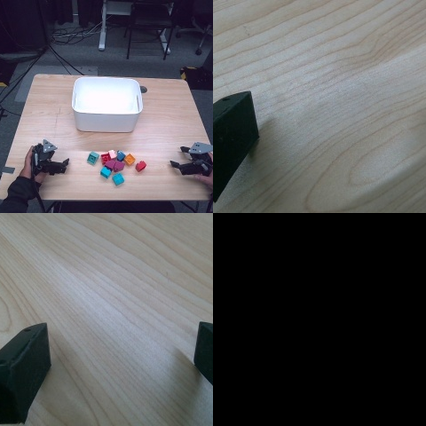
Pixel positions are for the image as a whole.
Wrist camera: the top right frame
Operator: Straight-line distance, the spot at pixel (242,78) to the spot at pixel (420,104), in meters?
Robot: 0.097 meters
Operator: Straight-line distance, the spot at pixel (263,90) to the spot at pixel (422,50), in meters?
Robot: 0.095 meters
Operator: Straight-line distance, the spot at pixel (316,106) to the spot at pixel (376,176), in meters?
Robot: 0.045 meters
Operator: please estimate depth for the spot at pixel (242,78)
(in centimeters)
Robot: 11.0 centimeters
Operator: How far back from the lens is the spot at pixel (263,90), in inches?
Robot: 4.2 inches
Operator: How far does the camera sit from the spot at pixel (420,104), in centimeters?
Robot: 9.7 centimeters
